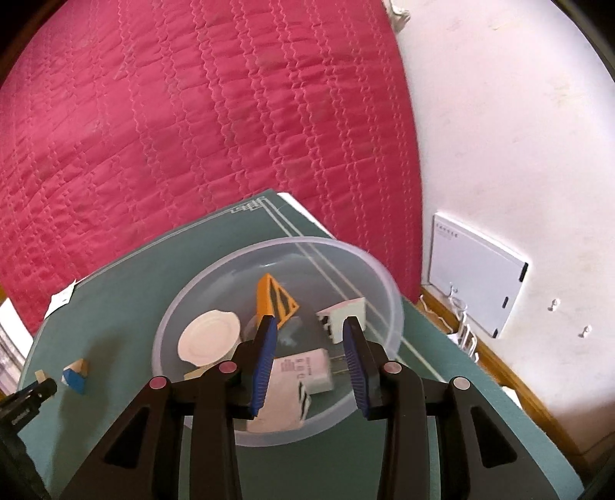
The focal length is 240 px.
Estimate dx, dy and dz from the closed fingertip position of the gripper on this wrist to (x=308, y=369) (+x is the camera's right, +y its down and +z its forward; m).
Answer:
(-0.001, 0.039, 0.022)

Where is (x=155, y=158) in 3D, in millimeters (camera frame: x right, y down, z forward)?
(-365, -245, 445)

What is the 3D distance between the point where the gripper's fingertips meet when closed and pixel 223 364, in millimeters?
61

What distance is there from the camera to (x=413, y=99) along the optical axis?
0.59 m

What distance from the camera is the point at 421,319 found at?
0.19 m

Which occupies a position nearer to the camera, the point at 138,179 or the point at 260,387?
the point at 260,387

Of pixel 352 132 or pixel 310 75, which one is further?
pixel 352 132

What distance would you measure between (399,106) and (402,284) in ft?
2.24

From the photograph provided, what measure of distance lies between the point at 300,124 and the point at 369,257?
1.542 ft

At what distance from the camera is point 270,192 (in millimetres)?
563

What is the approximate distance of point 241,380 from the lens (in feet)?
0.24

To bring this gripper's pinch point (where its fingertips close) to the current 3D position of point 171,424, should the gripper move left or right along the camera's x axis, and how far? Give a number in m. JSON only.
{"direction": "left", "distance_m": 0.044}

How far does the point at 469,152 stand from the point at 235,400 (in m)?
0.76

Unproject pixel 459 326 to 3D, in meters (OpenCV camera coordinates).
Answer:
(0.623, 0.273, 0.805)

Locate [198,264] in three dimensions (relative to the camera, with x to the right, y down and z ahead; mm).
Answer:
(-178, 6, 356)

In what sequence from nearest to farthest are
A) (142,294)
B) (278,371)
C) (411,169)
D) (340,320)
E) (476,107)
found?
(278,371) < (340,320) < (142,294) < (476,107) < (411,169)

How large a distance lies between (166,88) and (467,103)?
0.78m

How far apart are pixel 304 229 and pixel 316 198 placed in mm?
293

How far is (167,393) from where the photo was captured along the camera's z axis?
0.195 ft

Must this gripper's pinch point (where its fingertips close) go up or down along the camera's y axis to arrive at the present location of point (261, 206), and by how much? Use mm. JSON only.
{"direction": "up", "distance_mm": 151}

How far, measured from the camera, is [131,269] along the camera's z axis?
0.41 metres

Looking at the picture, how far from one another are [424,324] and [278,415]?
143 mm

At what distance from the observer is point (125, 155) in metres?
0.41

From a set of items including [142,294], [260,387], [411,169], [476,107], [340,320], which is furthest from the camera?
[411,169]

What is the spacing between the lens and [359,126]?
58.1 cm

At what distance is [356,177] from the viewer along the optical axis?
64.5 centimetres

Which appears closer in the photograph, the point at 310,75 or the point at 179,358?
the point at 179,358
